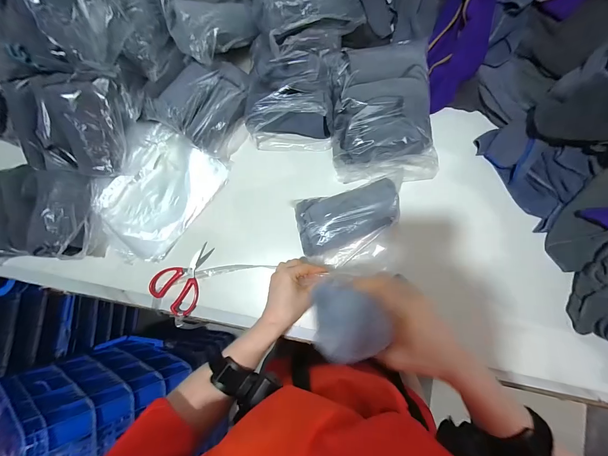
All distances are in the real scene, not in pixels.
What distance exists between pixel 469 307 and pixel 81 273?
72.1cm

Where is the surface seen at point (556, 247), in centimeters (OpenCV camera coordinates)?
(44.1, 3.4, 46.9)

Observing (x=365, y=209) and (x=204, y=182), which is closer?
(x=365, y=209)

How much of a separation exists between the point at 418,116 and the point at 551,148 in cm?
22.3

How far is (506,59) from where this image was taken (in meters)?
0.481

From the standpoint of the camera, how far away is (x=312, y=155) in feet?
1.752

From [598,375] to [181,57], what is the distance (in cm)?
91.3

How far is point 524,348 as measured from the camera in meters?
0.460

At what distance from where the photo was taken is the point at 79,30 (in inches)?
15.87

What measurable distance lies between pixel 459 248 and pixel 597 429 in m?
1.230

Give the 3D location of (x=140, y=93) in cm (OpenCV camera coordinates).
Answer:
(-30.3, -24.8, 49.5)

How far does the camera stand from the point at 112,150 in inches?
19.60

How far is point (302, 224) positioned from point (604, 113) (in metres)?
0.453

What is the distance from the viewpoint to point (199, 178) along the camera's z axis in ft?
1.772

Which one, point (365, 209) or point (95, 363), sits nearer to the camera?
point (365, 209)

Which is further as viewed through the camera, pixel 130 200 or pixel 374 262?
pixel 130 200

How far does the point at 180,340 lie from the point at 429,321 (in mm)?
1121

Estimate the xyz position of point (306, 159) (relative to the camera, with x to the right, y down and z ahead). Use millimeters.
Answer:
(5, -137, 536)

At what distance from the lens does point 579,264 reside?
0.452m

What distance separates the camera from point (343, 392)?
358mm

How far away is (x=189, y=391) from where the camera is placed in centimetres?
33.7
